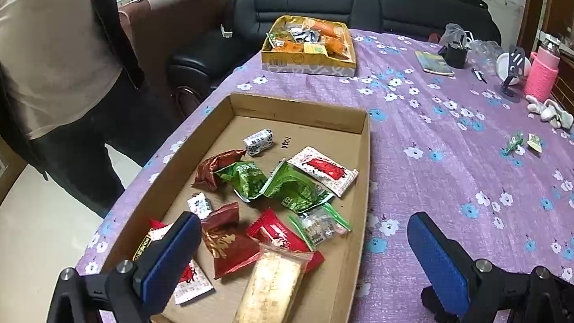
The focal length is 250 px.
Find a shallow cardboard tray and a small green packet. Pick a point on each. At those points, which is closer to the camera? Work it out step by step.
Shallow cardboard tray: at (339, 132), depth ≈ 33.3 cm
Small green packet: at (244, 177), depth ≈ 22.2 cm
Depths: 22.2 < 33.3
Answer: small green packet
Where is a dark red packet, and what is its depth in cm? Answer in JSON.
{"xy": [233, 251], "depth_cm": 17.9}
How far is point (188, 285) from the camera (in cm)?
16.6
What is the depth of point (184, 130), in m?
0.332
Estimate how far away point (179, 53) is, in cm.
119.5
